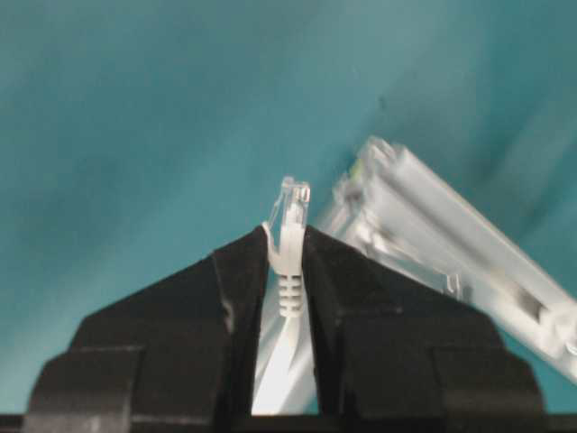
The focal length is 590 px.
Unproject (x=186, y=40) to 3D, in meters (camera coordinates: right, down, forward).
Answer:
(-0.037, -0.069, 0.217)

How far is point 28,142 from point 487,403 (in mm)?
187

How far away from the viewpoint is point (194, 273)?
0.339ft

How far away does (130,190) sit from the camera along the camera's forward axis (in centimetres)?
22.5

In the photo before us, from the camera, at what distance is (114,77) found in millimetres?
212

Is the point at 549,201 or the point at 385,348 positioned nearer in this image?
the point at 385,348

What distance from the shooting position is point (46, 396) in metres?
0.069

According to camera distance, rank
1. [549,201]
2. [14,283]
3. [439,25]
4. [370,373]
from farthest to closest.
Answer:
[549,201] → [439,25] → [14,283] → [370,373]

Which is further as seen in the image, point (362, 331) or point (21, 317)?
point (21, 317)

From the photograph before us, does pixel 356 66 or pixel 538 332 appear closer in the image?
pixel 356 66

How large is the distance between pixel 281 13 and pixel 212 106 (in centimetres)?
4.5

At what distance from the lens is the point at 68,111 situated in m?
0.210

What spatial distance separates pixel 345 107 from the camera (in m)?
0.246

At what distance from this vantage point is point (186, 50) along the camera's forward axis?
218mm

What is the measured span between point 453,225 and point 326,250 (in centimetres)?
13.8

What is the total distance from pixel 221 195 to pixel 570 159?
17.9cm

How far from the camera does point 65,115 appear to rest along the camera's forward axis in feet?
0.689

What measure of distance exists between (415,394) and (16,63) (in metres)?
0.184

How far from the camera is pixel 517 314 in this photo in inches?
10.73

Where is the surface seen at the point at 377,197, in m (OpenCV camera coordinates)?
(0.036, -0.011, 0.229)

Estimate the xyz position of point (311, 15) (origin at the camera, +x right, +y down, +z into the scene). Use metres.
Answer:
(0.010, -0.082, 0.231)

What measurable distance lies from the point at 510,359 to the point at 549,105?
23.8 cm

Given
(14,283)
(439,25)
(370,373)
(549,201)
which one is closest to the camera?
(370,373)
